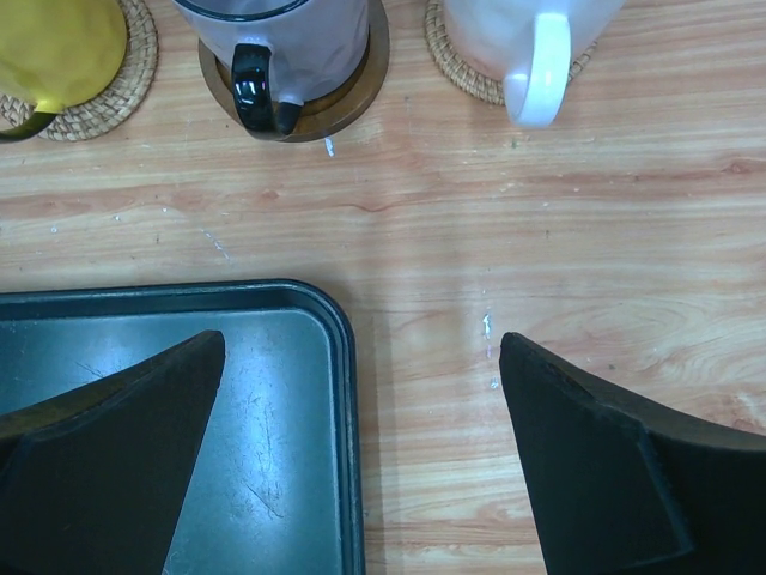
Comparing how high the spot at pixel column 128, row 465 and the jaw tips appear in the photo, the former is lower.
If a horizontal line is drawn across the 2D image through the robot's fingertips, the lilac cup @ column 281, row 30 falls above it.
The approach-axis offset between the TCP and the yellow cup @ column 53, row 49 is 0.149m.
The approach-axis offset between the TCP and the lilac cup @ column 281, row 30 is 0.114m.
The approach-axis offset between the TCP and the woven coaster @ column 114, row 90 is 0.180m.
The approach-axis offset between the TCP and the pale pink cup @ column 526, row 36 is 0.127m.
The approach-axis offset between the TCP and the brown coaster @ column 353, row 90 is 0.169m.
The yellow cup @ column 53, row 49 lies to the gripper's left.
